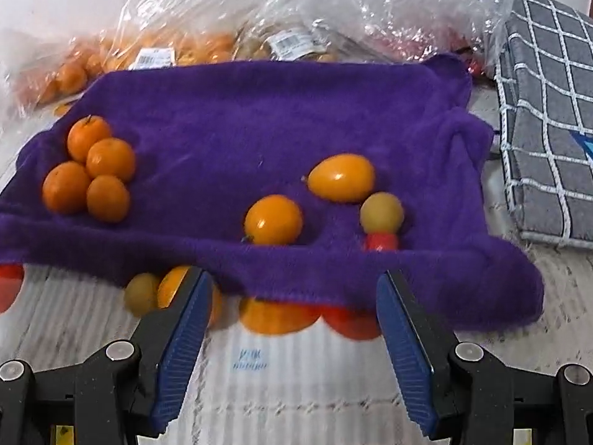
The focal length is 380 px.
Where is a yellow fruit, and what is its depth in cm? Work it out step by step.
Location: (343, 179)
Edge pixels: (307, 178), (374, 178)
Apparent span = 374 − 307 = 67 px
Actual span ≈ 4.3 cm
Distance from the camera = focal length × actual span / apparent span = 380 × 4.3 / 67 = 24.4 cm
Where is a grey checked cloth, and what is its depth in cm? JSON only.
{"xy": [567, 77], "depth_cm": 29.0}
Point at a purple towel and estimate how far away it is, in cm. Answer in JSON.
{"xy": [222, 136], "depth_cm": 31.3}
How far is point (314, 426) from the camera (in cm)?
15.0
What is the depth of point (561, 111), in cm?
27.3
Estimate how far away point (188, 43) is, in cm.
38.8
